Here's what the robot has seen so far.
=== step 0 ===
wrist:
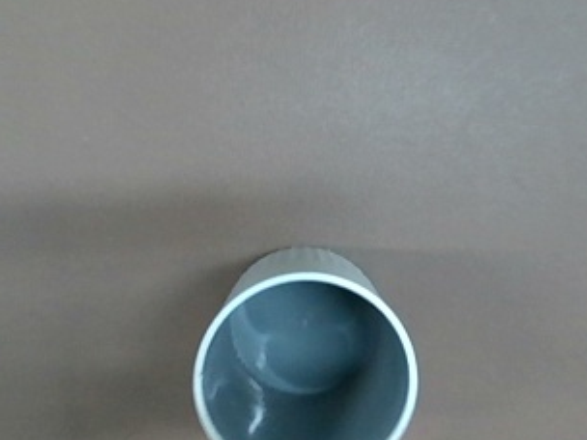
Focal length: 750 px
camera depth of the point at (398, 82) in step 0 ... 34.9 centimeters
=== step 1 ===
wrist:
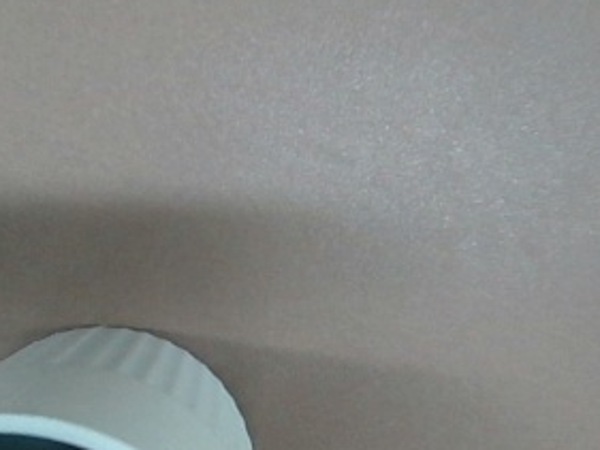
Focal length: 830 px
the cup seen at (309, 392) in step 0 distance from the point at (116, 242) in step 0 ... 11.9 centimeters
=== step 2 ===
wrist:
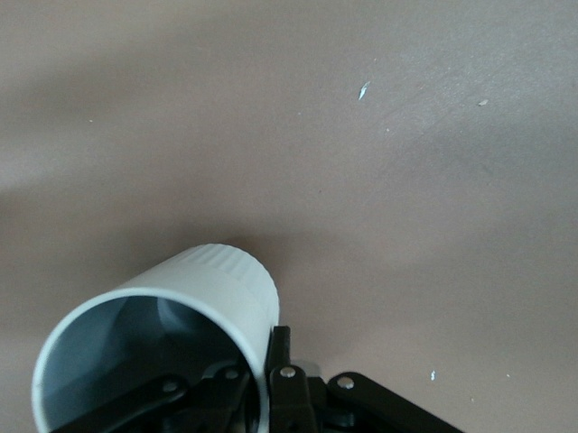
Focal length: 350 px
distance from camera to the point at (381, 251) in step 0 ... 35.7 centimeters
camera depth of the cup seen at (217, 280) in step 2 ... 15.0 centimeters
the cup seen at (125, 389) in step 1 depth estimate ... 15.7 centimeters
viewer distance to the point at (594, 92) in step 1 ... 20.9 centimeters
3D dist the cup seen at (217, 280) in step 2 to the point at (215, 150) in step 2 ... 9.6 centimeters
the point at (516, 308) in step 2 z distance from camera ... 21.5 centimeters
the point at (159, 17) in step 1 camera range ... 20.1 centimeters
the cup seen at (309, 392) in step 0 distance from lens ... 36.4 centimeters
